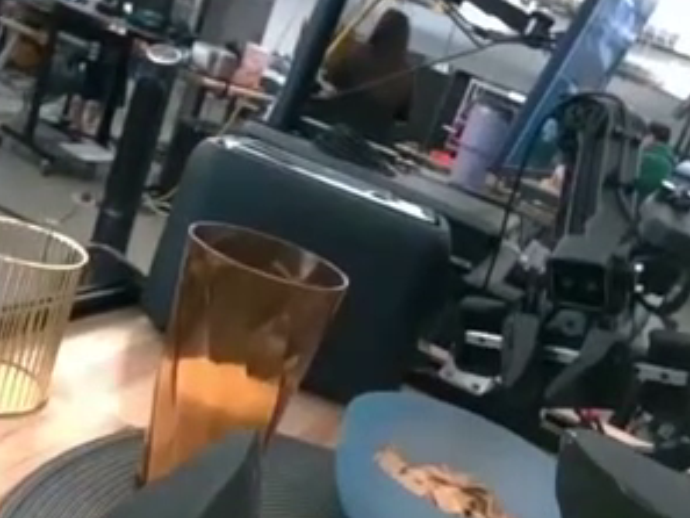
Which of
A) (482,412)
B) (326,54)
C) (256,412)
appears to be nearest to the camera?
(256,412)

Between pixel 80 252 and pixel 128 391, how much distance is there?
0.389 feet

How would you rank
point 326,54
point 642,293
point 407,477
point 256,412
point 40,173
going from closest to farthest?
point 256,412 < point 407,477 < point 642,293 < point 326,54 < point 40,173

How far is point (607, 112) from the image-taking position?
80.2 cm

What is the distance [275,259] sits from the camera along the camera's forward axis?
44.7 cm

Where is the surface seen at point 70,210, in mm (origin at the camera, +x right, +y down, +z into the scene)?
(-1487, -258, 4112)

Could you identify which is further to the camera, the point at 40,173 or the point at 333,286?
the point at 40,173

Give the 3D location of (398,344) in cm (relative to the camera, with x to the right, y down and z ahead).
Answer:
(4.6, 7.6, 65.4)

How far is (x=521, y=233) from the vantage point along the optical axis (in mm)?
1308

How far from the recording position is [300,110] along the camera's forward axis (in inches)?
52.49

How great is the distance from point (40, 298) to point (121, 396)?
0.365 feet

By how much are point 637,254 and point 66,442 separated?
43.9 cm

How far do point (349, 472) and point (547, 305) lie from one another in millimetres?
240

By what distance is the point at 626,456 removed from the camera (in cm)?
9.2

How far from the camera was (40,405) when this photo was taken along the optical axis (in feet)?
1.576

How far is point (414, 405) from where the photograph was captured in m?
0.547

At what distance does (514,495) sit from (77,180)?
178.63 inches

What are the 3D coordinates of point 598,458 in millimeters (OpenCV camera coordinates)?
(31, 25, 92)

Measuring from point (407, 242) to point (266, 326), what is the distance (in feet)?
0.896

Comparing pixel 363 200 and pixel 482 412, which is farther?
pixel 482 412

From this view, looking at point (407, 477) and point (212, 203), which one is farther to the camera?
point (212, 203)

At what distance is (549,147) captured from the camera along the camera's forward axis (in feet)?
3.241

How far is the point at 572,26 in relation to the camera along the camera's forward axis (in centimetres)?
98.3
